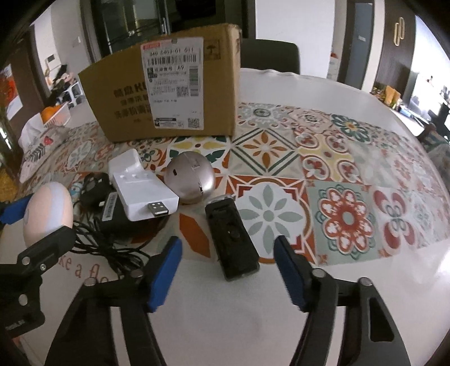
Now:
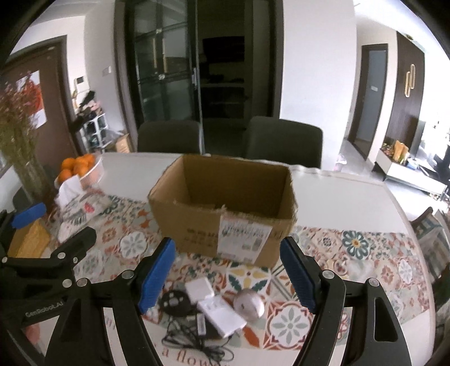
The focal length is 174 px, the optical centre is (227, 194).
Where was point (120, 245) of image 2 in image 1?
[68, 160]
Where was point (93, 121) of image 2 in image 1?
[67, 91]
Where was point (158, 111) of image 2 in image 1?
hidden
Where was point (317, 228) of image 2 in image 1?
[295, 107]
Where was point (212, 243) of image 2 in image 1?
[143, 103]
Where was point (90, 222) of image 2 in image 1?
[50, 156]
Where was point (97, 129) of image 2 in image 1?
[72, 97]
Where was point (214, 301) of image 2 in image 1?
[137, 174]
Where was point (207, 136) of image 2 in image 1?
hidden
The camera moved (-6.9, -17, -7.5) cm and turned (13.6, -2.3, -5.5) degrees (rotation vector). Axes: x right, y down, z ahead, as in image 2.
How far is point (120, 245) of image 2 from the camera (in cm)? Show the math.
In image 1: (68, 160)
Lens distortion: too large to triangulate
Depth by eye ≈ 35.8 cm
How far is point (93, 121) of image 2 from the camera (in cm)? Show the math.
In image 1: (67, 91)
Lens distortion: too large to triangulate
Depth by eye ≈ 134.1 cm
